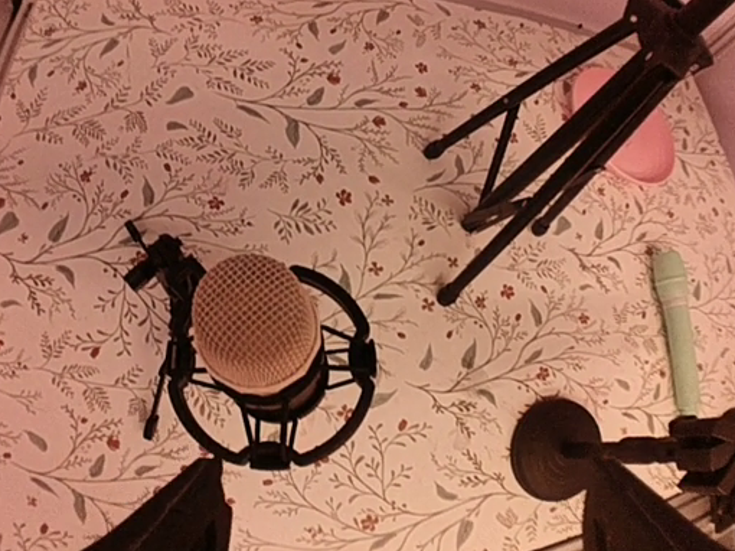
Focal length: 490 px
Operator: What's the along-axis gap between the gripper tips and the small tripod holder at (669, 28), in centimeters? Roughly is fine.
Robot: 21
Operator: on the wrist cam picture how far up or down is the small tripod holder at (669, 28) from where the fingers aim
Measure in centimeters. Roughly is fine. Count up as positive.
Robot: +9
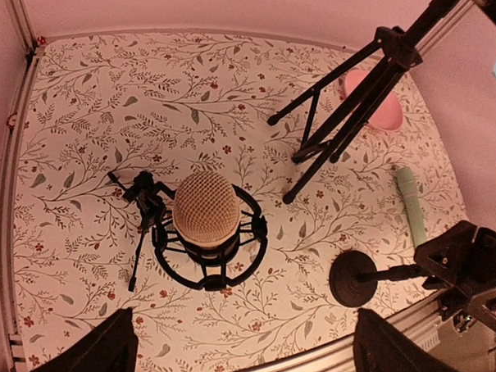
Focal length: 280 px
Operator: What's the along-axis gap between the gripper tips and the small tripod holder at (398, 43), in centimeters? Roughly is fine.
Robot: 23
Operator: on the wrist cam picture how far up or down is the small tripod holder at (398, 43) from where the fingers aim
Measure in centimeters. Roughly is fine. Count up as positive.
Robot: +12
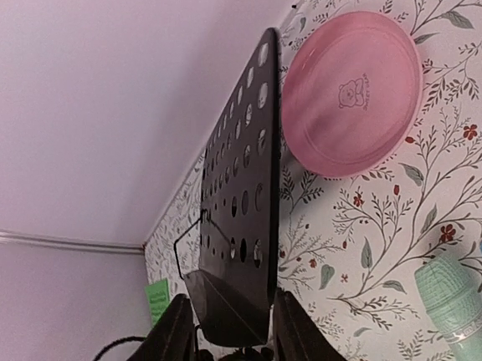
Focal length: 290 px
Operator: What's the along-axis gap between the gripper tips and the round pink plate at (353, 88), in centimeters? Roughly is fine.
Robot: 24
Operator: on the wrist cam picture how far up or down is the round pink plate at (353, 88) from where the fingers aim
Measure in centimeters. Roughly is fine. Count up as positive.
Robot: +3
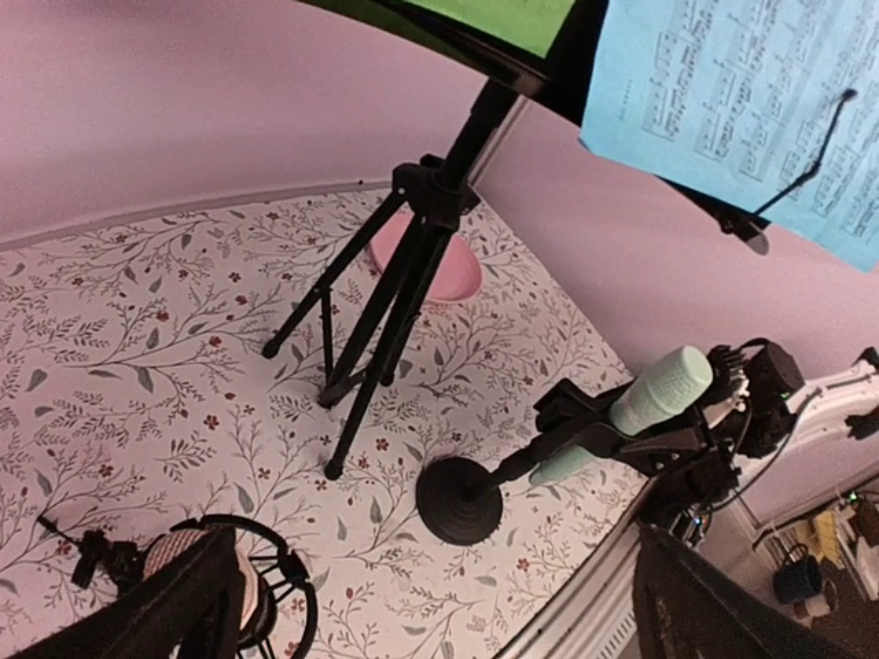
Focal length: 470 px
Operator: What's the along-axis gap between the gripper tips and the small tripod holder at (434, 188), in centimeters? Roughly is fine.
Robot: 26
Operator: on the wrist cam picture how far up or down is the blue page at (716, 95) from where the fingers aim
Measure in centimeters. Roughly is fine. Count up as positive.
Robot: +11
